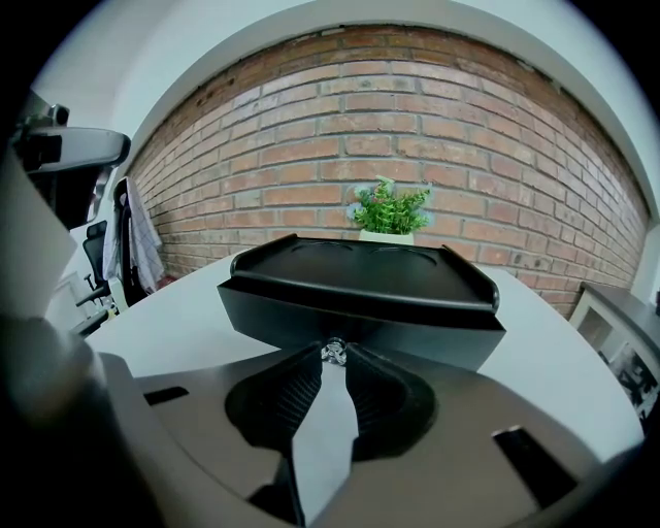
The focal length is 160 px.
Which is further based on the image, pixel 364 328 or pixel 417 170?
pixel 417 170

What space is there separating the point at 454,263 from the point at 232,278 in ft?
0.821

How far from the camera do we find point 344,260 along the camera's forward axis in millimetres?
164

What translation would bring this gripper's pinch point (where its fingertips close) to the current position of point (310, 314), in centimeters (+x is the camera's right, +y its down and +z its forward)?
(-1.1, -1.2, 2.0)

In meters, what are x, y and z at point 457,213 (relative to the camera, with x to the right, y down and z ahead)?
(0.309, -0.128, 0.314)

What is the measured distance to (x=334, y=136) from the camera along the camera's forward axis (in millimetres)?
321

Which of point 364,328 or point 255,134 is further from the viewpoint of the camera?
point 255,134

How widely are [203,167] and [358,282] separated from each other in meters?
0.718

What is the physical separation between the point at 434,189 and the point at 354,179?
197 millimetres

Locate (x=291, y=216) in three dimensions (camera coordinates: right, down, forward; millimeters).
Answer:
(-118, -142, 426)

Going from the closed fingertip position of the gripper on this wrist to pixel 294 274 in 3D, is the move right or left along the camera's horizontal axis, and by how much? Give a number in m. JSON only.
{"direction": "left", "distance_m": 0.028}

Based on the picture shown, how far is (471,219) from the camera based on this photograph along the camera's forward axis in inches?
12.06

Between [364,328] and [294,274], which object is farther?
[294,274]

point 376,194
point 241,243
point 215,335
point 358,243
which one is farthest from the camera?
point 241,243

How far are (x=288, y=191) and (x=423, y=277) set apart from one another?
0.404 meters

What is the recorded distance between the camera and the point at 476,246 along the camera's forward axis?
1.064 ft

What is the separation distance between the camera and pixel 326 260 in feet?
0.539

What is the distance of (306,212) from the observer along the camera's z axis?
1.351 ft

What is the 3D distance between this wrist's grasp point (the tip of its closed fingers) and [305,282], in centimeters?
5.0

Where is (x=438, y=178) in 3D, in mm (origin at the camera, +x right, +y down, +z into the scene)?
(252, -206, 299)

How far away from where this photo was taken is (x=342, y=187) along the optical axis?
36.4cm

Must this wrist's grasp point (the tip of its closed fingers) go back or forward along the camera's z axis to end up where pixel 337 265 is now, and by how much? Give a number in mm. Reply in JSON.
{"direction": "forward", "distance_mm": 47}

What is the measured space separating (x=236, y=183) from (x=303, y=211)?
266 millimetres

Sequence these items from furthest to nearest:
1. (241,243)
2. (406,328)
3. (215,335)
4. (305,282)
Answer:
(241,243), (215,335), (305,282), (406,328)

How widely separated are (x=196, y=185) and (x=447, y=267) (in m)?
0.826

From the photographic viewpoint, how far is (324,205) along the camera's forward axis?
1.289 ft

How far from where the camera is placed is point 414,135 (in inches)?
10.86
